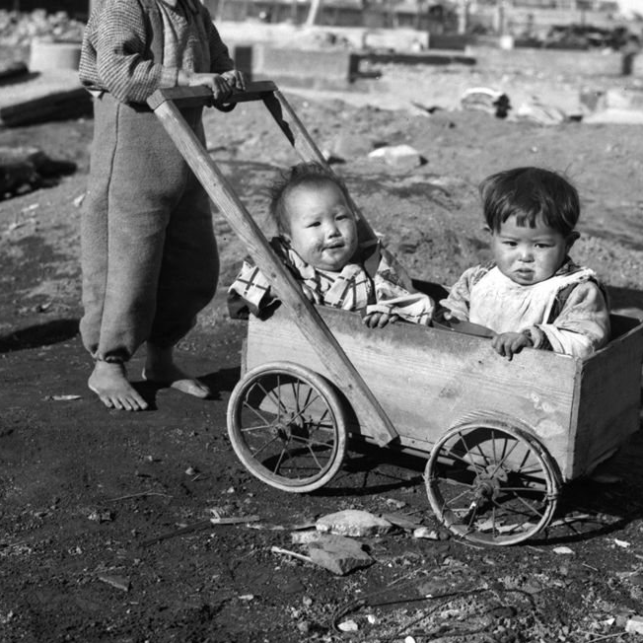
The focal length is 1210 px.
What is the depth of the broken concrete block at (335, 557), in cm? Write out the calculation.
Edge pixels: (305, 547), (372, 563)
Real span ≈ 20.9 cm
Span in the image = sqrt((372 - 305)^2 + (563 - 547)^2) = 69 px
Distance from the camera = focal length * real span / span in the image = 1210 * 20.9 / 69 = 366.5 cm
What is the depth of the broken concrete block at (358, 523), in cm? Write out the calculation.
Edge pixels: (314, 525), (393, 525)
Real span ≈ 25.3 cm
Span in the image = 393 - 314 = 79 px
Distance from the camera = focal length * real span / span in the image = 1210 * 25.3 / 79 = 387.5 cm
